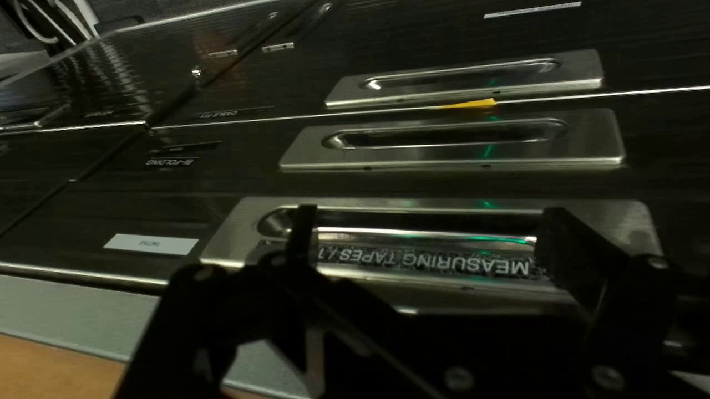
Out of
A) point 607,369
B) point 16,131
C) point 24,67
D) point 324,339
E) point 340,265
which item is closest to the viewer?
point 607,369

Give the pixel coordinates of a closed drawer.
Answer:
(166, 216)

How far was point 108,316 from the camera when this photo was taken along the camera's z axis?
8.53 inches

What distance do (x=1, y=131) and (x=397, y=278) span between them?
620 millimetres

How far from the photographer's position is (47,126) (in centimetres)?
52.1

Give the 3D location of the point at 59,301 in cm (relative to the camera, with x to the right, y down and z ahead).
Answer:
(-17.2, 5.8, 23.4)

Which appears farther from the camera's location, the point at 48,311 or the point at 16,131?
the point at 16,131

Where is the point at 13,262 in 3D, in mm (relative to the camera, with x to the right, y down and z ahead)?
(-235, 43, 278)

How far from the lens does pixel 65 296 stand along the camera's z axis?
0.24m

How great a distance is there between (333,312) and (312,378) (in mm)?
28

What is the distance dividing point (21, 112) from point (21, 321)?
1.744 ft

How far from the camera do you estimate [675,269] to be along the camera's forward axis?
4.60 inches

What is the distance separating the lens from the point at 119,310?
219 mm

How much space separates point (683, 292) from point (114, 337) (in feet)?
0.77

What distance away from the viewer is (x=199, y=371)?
7.8 centimetres

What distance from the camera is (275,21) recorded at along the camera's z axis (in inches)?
30.95

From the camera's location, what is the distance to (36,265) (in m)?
0.27

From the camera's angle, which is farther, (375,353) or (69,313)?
(69,313)
